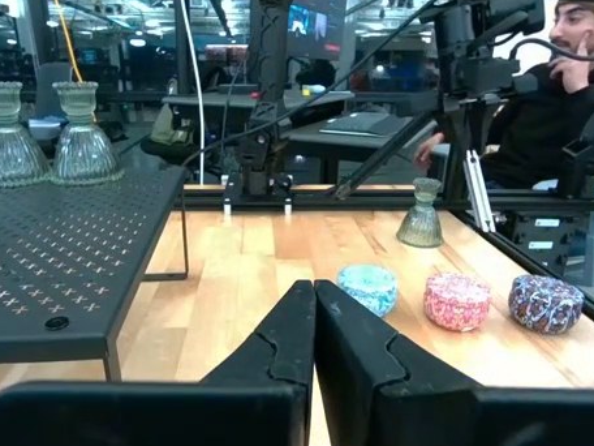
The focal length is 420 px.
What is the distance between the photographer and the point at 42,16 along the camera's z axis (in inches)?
119.39

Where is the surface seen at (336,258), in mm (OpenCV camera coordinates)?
(53, 49, 581)

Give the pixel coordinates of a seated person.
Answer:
[560, 103]

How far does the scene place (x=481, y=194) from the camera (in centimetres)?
71.4

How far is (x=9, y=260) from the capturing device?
236 millimetres

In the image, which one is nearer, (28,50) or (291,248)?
(291,248)

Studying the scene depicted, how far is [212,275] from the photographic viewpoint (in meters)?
0.520

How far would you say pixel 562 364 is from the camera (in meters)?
0.388

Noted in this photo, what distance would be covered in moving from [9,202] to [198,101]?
3.076 feet

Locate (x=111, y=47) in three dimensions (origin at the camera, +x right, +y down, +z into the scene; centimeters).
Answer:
(-141.4, -133.3, 311.5)

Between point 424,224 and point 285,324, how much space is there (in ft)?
1.933

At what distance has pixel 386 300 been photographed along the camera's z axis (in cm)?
43.1

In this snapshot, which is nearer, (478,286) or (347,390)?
(347,390)

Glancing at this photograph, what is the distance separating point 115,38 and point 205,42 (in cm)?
98.2

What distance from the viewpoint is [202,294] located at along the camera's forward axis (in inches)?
18.80

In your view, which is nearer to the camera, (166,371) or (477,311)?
(166,371)

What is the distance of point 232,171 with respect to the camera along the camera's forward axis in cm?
85.1

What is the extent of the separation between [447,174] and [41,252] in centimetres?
67.7
